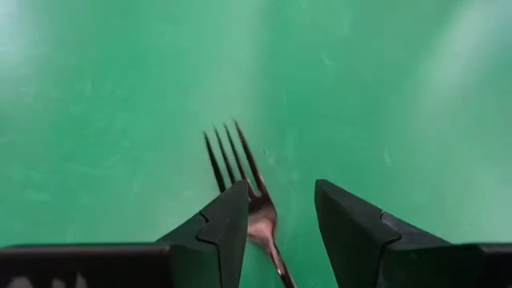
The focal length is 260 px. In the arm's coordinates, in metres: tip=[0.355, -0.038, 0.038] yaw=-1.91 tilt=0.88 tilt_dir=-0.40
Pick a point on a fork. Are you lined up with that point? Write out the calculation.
Fork: pixel (255, 199)
Spot straight below the gripper: (271, 217)
Offset right in the picture ≈ -0.009 m
Offset up in the picture ≈ 0.011 m
Picture right, in the arm's axes = (cos(yaw), sin(yaw)) = (cos(-1.91), sin(-1.91)) = (-0.333, -0.943)
Picture up, in the arm's axes = (-sin(yaw), cos(yaw)) = (0.943, -0.333)
Move = offset right × picture right + offset up × picture up = -0.009 × (-0.333, -0.943) + 0.011 × (0.943, -0.333) = (0.013, 0.005) m
New position = tip + move = (0.355, -0.038) + (0.013, 0.005) = (0.368, -0.033) m
Length of the move = √(0.013² + 0.005²) = 0.014 m
Lined up (within 0.02 m)? 0.014 < 0.02, so yes
